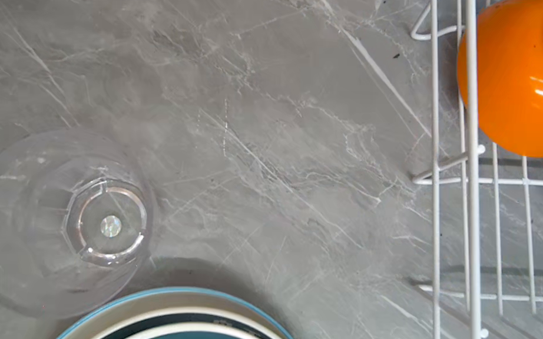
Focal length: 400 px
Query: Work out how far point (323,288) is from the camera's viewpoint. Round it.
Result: Approximately 29cm.
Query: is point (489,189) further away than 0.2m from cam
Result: yes
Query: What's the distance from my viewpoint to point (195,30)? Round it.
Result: It's about 30cm away.
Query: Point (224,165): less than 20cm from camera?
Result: no
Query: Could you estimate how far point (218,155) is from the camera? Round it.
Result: Roughly 29cm from the viewpoint.
